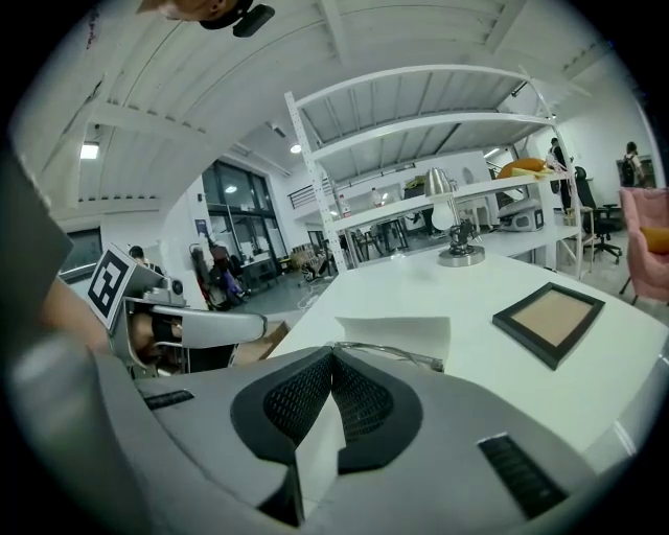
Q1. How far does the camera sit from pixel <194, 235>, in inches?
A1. Approx. 105 in

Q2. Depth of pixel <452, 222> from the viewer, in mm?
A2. Approx. 267 mm

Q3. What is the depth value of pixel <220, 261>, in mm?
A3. Approx. 2811 mm

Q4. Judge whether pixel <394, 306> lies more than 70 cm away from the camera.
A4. No

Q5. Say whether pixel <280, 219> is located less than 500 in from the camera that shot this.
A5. Yes

